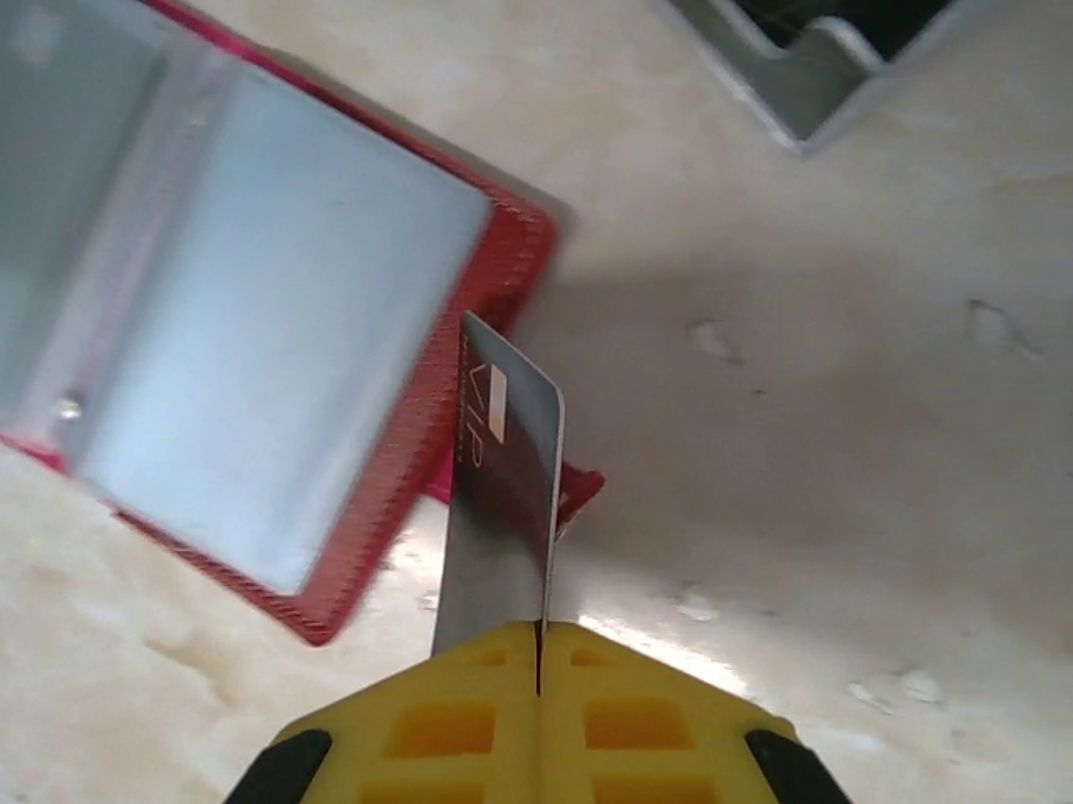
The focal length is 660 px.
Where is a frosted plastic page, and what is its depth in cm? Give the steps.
Location: (314, 255)
Edges: (169, 532), (370, 131)
Apparent size = √((370 - 169)² + (532 - 131)²) = 449 px
True size ≈ 9.9 cm
Distance = focal length · true size / apparent size = 660 · 9.9 / 449 = 14.6 cm
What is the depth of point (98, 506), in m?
0.153
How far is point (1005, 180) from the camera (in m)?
0.120
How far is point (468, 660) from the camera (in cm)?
7.9
